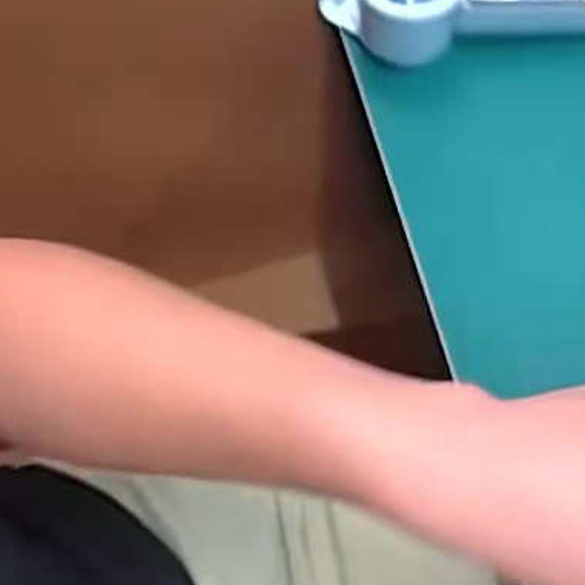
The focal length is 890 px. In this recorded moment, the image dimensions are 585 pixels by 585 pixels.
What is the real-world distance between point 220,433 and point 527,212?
0.239 m

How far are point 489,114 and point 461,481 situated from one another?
23.8 cm

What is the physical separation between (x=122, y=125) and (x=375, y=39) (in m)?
0.141

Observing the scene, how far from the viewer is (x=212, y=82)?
0.467 meters

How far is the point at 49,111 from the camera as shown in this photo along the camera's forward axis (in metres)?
0.453

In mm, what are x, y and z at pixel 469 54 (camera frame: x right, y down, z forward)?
(94, -127, 460)

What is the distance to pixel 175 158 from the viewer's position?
0.509 meters

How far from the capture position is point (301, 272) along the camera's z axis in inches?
22.59

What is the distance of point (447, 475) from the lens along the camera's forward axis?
0.307 meters

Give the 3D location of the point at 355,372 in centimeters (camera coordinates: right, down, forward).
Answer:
(2.4, 2.8, 34.0)

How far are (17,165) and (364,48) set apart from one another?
0.628ft

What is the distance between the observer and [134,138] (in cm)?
49.0

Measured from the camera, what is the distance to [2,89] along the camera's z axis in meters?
0.436

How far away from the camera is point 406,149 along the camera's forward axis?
0.496 meters

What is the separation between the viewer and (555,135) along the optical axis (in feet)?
1.553

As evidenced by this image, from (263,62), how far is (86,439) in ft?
0.687

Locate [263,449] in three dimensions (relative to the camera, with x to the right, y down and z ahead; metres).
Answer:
(-0.009, 0.054, 0.338)

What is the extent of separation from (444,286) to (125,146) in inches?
7.70
